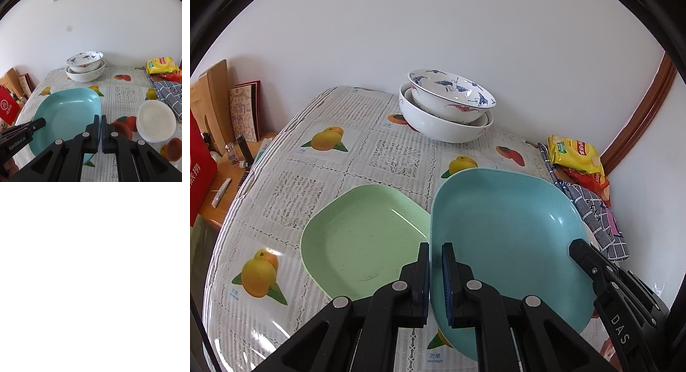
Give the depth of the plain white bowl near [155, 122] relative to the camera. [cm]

About 19.9 cm

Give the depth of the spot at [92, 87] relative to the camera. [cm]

About 35.3 cm

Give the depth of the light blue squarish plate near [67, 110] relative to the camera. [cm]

About 17.5 cm

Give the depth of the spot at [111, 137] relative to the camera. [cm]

About 7.0 cm

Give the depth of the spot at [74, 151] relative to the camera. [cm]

About 5.3 cm

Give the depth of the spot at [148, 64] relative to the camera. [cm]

About 35.6 cm

